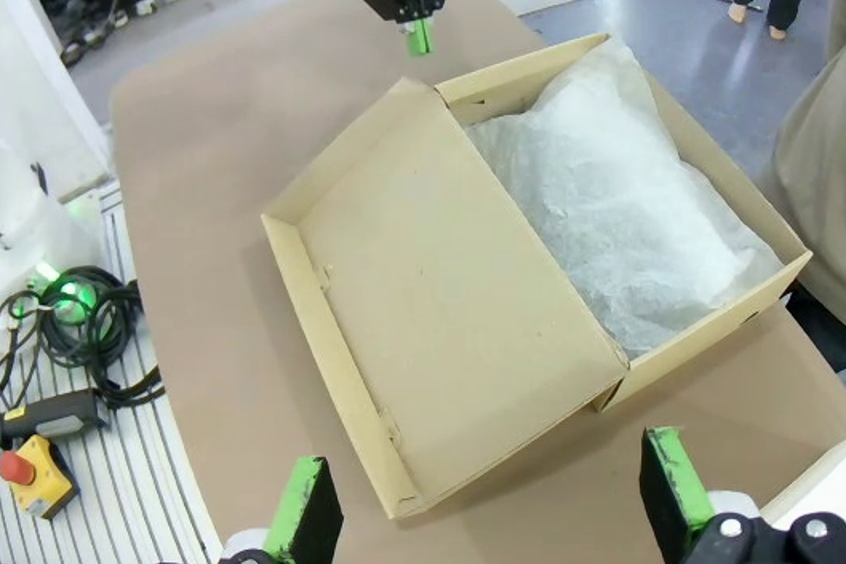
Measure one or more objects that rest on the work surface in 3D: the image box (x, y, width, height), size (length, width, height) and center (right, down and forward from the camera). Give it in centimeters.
- open cardboard box: [262, 35, 547, 483], [42.5, 34.6, 11.6], [8.9, -3.8, 52.2] cm

